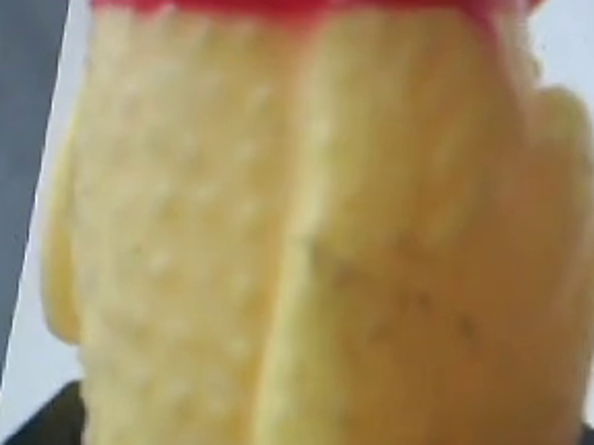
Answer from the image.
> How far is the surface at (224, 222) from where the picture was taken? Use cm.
The camera is 9 cm from the surface at (224, 222).
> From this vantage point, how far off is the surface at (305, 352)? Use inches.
3 in or so.
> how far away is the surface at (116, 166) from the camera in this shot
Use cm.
About 9 cm from the camera.
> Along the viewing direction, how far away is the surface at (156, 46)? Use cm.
Around 9 cm.
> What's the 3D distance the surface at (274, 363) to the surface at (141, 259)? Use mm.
Around 16 mm, point to point.
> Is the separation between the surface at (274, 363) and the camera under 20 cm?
yep
